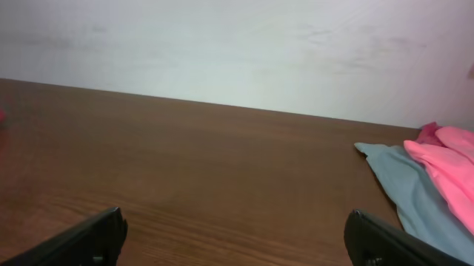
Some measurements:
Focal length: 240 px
Q1. To put the light blue garment at (430, 222) at the image centre by turning the camera, should the camera turn left or right?
A1. right

Q2. Going by the picture, should the light blue garment at (430, 222) be shifted left or right to make it less off-centre?
A2. left

